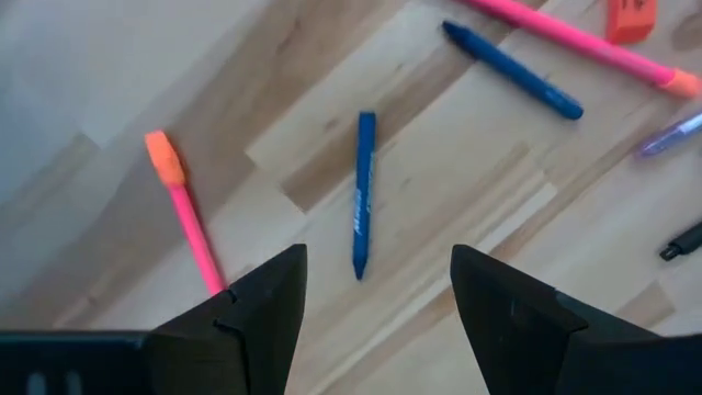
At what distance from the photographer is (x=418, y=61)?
0.564 feet

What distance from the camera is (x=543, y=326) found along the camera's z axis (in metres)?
0.07

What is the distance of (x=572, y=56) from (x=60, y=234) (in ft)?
0.88

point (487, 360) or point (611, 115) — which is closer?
point (487, 360)

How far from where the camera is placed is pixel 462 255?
0.10 metres

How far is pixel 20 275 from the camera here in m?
0.17

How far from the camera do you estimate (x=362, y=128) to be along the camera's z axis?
173mm

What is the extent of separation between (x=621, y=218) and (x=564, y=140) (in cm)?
6.3

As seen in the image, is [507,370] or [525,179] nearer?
[507,370]

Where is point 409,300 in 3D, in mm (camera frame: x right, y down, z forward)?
(32, 56, 201)

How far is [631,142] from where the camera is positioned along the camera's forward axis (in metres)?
0.20

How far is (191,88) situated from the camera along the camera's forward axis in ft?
0.53

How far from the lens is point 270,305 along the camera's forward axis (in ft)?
0.23

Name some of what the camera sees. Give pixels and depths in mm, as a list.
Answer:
- pink pencil [189,217]: 170 mm
- blue crayon [360,192]: 180 mm

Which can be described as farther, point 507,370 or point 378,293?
point 378,293

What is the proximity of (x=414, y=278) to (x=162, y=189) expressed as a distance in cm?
13.8

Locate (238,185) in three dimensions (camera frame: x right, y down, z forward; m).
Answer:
(-0.056, -0.007, 0.175)
